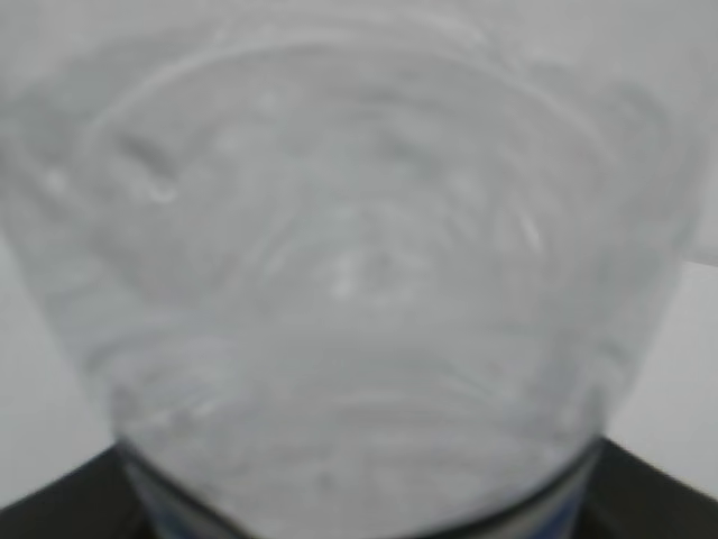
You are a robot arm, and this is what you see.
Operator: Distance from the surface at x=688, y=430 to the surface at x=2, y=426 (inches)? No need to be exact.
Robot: They're about 13 in apart.
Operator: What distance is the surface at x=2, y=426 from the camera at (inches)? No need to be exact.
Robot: Looks like 10 in.
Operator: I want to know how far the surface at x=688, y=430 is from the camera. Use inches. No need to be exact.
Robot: 11 in from the camera.
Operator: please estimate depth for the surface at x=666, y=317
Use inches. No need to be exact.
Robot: About 13 in from the camera.
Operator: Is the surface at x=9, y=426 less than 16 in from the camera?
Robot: Yes.
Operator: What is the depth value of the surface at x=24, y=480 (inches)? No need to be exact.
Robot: It's 10 in away.
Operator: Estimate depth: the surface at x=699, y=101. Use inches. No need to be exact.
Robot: Close to 14 in.
